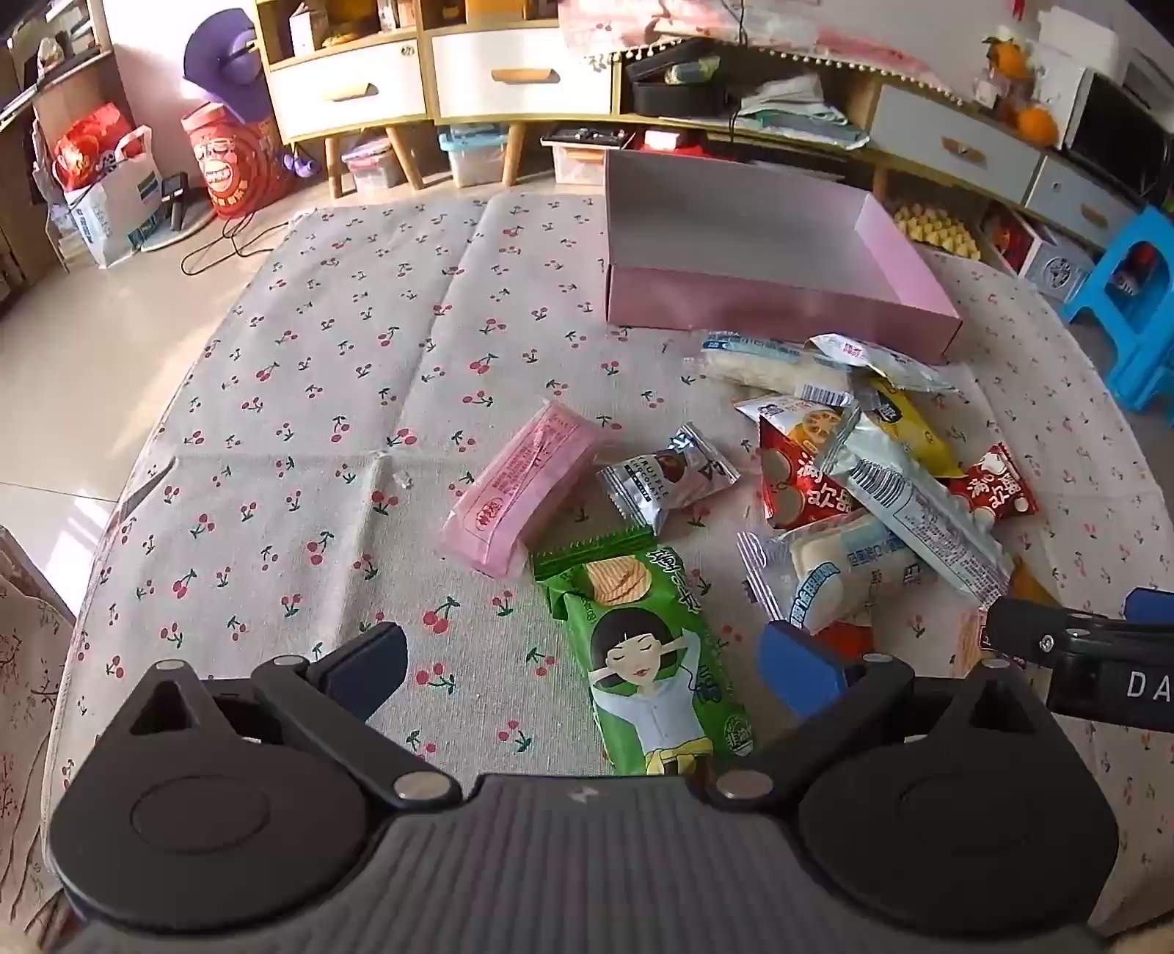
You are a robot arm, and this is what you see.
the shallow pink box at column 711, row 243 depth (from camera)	39.7 cm
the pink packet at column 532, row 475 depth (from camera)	23.8 cm
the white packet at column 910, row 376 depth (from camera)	26.0 cm
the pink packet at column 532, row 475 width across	3.6 cm
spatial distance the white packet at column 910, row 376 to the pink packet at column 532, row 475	21.5 cm
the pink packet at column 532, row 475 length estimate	8.5 cm
